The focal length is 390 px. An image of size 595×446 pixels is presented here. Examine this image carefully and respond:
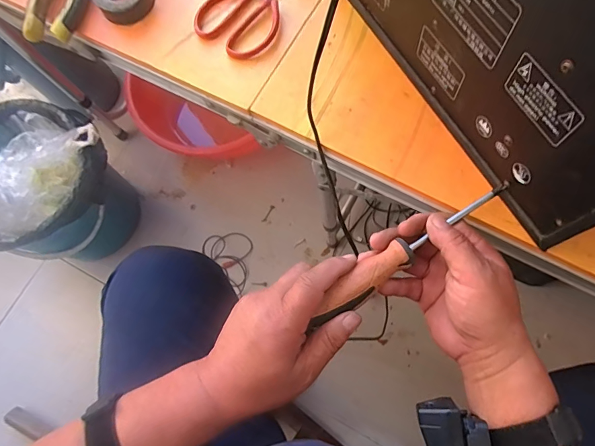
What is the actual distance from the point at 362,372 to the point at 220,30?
667mm

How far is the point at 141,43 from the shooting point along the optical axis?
1.420 ft

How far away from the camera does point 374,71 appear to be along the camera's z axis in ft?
1.25

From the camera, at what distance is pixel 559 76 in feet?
0.72

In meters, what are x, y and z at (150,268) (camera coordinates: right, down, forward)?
(-0.161, 0.052, 0.455)

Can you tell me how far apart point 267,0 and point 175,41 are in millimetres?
101

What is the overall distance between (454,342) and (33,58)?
839 millimetres

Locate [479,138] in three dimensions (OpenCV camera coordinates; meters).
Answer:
(0.154, -0.070, 0.323)

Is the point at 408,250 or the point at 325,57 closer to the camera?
the point at 408,250

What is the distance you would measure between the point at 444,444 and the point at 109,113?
3.230 ft

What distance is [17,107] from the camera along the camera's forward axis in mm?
794

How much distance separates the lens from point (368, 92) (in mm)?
377

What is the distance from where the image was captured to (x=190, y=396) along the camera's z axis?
0.958ft

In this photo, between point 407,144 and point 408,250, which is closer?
point 408,250

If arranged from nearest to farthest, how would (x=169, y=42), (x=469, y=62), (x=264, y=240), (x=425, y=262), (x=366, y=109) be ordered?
(x=469, y=62)
(x=425, y=262)
(x=366, y=109)
(x=169, y=42)
(x=264, y=240)

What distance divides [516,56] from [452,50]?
0.07 metres

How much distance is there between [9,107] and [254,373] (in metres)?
0.77

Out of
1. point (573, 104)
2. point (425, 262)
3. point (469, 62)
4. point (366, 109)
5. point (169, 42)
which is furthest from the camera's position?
point (169, 42)

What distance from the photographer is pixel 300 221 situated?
3.022 ft

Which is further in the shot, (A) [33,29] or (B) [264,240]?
(B) [264,240]

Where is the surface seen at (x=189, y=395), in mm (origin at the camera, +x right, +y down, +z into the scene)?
(-79, 128, 293)

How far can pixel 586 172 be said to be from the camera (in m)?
0.23

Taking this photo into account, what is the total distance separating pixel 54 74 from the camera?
80.6 cm
